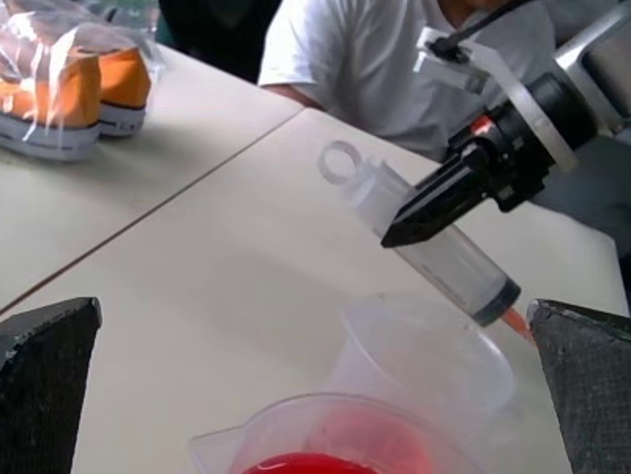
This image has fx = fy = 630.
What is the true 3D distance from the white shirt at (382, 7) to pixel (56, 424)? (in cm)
93.9 cm

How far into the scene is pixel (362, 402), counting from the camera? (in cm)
20.1 cm

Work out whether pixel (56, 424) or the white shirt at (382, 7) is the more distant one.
the white shirt at (382, 7)

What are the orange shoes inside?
The orange shoes are inside a clear plastic bag.

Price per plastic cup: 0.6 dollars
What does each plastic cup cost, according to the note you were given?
Each plastic cup costs 0.6 dollars.

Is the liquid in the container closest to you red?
Yes, the liquid in the closest container is red.

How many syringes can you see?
One syringe.

